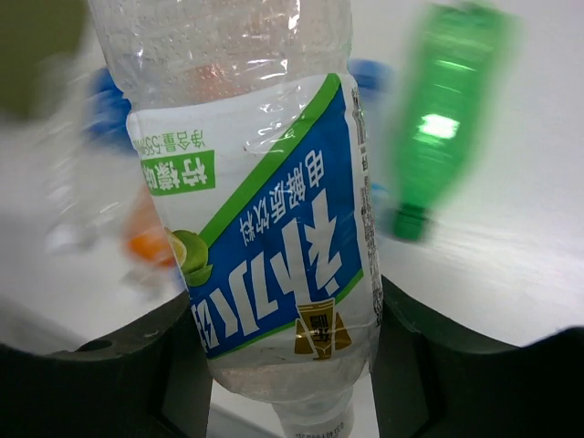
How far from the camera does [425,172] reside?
0.823 feet

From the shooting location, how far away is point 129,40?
0.087 m

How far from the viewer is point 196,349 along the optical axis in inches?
3.98

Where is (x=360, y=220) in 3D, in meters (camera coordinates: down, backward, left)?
(0.000, -0.094, -0.017)

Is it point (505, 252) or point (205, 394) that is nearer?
point (205, 394)

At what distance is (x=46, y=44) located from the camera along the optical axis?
413mm

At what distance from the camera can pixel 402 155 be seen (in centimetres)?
25.5

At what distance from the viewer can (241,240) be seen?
0.090 m

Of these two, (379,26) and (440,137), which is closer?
(440,137)

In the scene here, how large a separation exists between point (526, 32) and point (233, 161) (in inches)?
11.46

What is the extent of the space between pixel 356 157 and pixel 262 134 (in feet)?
0.079

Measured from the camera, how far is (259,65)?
0.088 m

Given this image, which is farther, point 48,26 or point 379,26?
point 48,26

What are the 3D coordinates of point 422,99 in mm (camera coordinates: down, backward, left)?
(-86, -249, -88)

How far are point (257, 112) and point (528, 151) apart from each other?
0.246 metres

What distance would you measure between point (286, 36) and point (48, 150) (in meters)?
0.497

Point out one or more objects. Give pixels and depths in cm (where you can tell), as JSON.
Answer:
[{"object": "green bottle", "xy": [438, 119], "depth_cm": 24.4}, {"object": "clear bottle", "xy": [255, 182]}]

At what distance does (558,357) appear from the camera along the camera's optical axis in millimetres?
38
